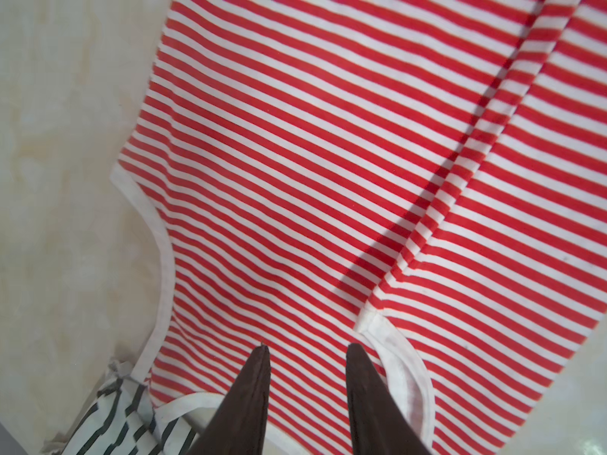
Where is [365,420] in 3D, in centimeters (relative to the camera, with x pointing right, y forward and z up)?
(1.7, 7.0, -4.9)

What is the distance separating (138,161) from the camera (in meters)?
0.190

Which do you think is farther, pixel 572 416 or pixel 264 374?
pixel 572 416

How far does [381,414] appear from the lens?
0.211ft

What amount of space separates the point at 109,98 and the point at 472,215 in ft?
0.842

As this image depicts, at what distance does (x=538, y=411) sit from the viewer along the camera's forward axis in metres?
0.150

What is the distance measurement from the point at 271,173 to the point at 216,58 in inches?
3.04

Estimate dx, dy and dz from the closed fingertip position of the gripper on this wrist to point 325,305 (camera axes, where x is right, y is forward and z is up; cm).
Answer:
(1.6, 7.7, 0.0)

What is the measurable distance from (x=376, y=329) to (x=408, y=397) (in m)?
0.047

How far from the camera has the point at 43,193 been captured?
0.222 m

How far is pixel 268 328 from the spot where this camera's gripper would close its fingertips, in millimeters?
97

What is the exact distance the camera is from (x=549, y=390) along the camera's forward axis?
14.7 cm

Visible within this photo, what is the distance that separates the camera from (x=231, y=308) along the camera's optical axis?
0.191 metres

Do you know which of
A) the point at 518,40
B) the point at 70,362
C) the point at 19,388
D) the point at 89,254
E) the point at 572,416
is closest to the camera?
the point at 518,40

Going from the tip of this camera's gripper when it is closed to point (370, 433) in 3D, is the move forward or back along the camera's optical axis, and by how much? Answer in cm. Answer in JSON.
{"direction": "back", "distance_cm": 3.0}

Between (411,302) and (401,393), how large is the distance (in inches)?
2.38

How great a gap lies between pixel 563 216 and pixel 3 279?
1.491ft

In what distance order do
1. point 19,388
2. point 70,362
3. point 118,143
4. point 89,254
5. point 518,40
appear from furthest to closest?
point 19,388, point 70,362, point 89,254, point 118,143, point 518,40

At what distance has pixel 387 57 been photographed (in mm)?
137

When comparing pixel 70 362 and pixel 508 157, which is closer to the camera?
pixel 508 157

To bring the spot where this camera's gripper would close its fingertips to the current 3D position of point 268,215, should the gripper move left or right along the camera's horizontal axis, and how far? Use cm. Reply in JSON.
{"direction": "left", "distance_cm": 2.2}

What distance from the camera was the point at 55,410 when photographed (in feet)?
0.885

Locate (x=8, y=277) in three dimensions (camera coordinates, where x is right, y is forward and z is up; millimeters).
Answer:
(-293, 253, -47)

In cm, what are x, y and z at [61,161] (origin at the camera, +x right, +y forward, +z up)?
(-20.2, 21.0, 5.2)

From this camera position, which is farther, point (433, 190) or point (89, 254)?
point (89, 254)

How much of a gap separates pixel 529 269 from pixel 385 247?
75 millimetres

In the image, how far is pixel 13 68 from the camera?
0.207m
